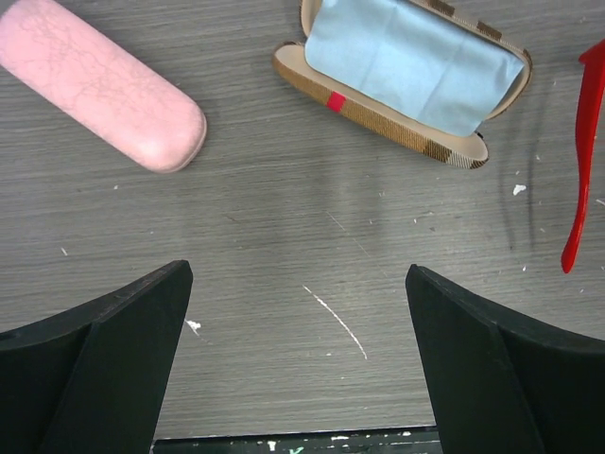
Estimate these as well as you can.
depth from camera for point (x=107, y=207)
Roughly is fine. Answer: About 12 inches from the camera.
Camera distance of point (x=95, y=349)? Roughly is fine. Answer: Close to 3 inches.
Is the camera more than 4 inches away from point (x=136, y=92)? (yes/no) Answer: yes
